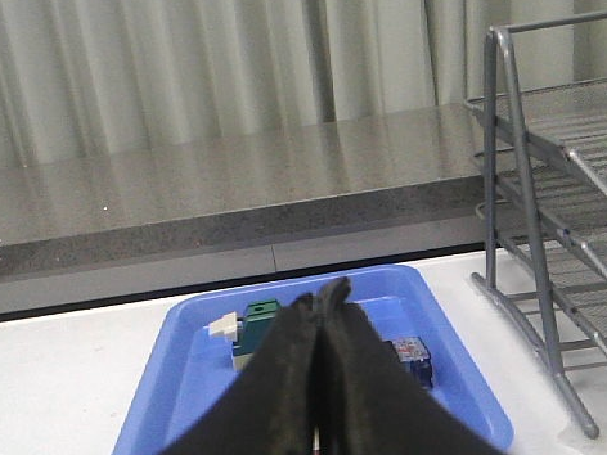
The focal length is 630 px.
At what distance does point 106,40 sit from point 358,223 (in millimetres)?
771

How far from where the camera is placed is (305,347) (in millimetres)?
101

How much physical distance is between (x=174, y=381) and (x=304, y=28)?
34.26 inches

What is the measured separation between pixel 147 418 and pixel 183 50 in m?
0.931

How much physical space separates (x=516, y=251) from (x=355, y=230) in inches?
9.43

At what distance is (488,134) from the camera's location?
21.54 inches

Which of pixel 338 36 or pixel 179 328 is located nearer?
pixel 179 328

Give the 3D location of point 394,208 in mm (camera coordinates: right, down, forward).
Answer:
(108, -22, 747)

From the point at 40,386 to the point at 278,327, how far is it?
22.80 inches

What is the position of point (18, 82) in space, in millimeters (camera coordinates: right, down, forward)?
(-564, -287, 1260)

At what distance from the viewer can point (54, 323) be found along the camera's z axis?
754 millimetres

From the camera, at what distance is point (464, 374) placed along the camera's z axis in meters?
0.459

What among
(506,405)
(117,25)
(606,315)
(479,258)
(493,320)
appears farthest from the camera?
(117,25)

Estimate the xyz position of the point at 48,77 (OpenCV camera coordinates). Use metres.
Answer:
(-0.510, -0.300, 1.270)

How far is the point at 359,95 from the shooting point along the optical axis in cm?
130.3

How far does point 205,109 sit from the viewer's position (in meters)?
1.320

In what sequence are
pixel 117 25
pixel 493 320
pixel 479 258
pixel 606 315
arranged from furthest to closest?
pixel 117 25
pixel 479 258
pixel 493 320
pixel 606 315

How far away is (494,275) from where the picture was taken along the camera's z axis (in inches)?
24.24

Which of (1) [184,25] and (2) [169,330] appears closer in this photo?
(2) [169,330]

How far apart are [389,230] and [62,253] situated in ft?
1.282

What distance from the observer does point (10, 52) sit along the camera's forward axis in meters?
1.240

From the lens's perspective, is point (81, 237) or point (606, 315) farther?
point (81, 237)

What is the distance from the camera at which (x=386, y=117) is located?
1.242 metres
